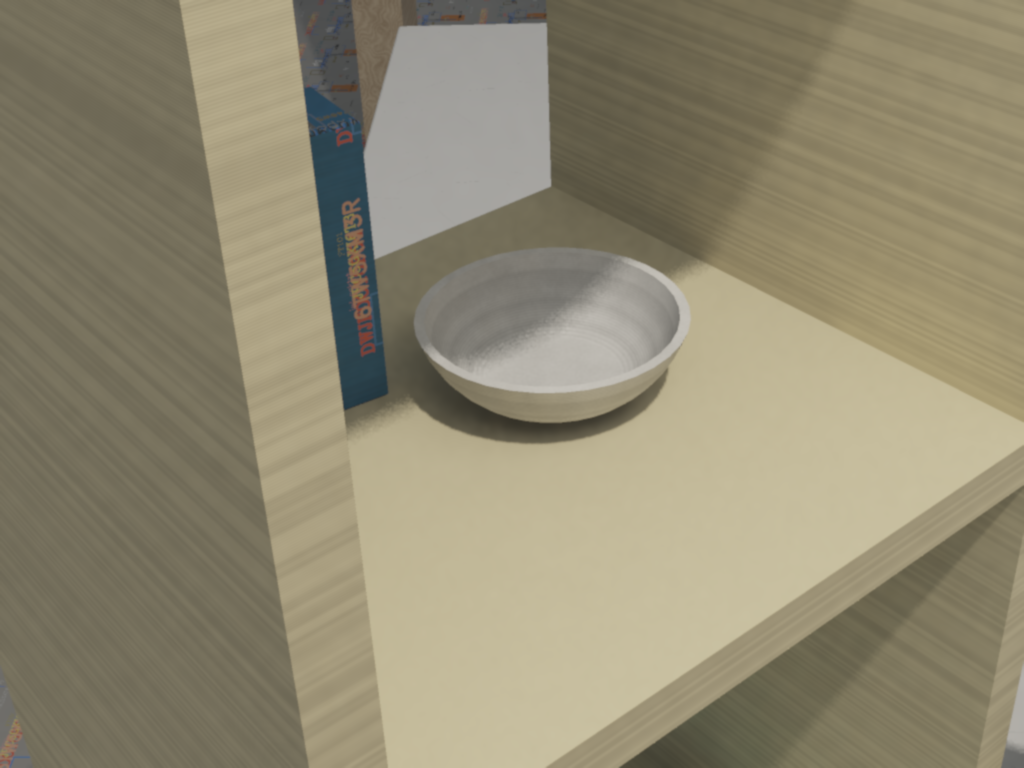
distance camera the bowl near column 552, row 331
18.1 in
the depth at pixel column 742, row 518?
15.4 in
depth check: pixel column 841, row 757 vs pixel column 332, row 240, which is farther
pixel column 841, row 757
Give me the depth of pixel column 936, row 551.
18.4 in
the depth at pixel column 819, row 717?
21.7 in
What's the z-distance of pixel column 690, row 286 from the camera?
19.3 in
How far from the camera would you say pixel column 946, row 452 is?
16.1 in
